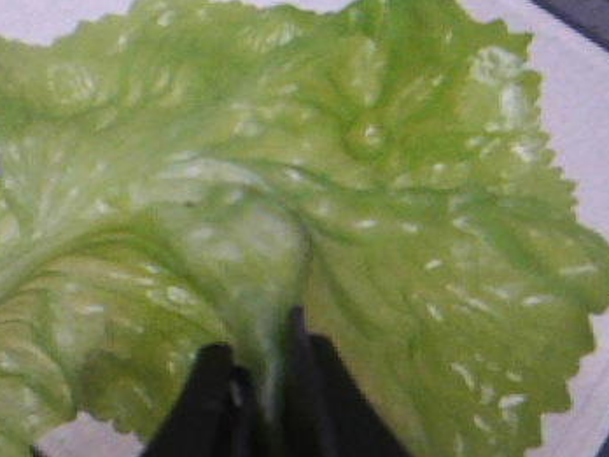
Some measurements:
The spot at pixel <275, 51> lies at roughly 14.5 centimeters from the camera.
From the viewpoint, the spot at pixel <597, 396> is farther than the spot at pixel <347, 48> by approximately 12.9 centimeters.
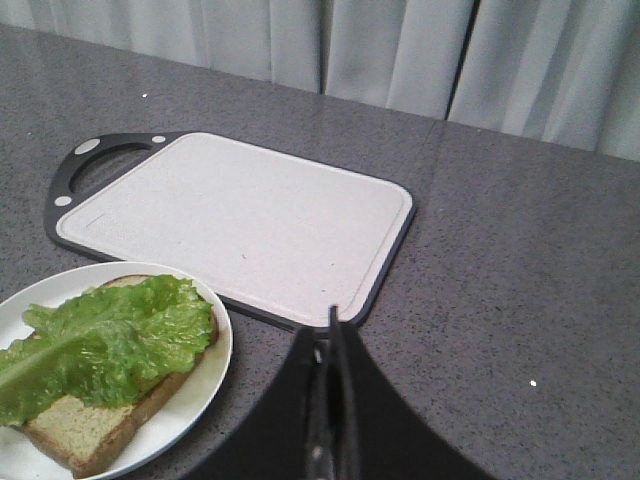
The spot at pixel <475, 153> lies at roughly 64.6 centimeters from the camera.
From the viewpoint, the spot at pixel <461, 239> is farther than the spot at pixel <129, 352> by approximately 19.4 centimeters.
